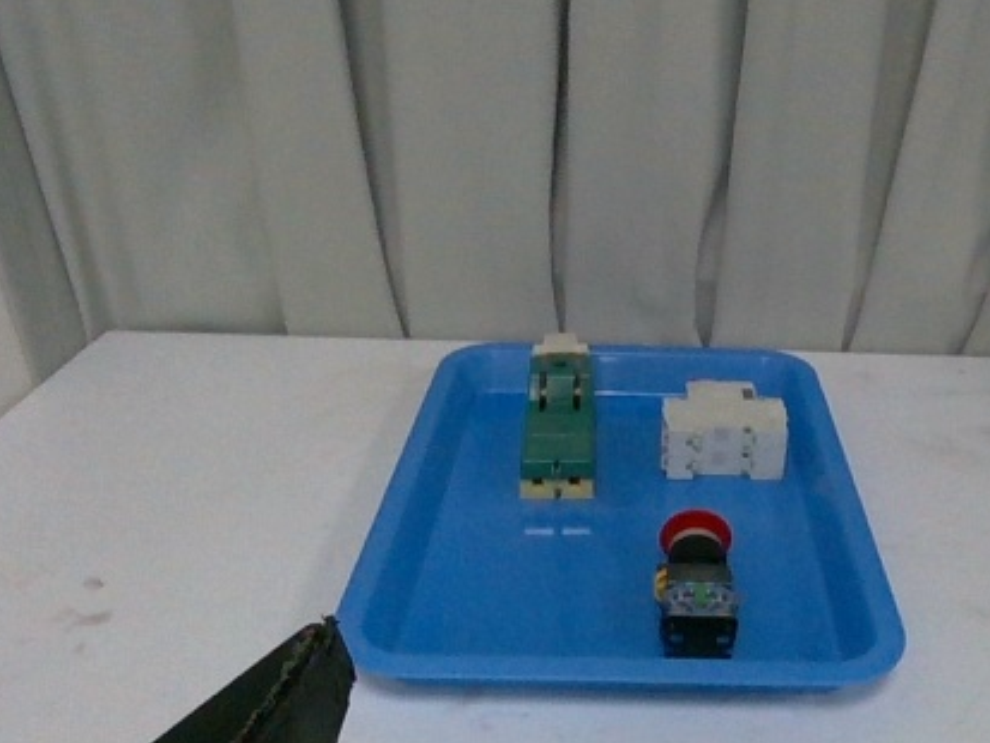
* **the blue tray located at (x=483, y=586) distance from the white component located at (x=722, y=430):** 17.5 cm
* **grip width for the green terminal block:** 4.2 cm
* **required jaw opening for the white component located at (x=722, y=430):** 7.6 cm
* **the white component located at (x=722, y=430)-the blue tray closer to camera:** The blue tray
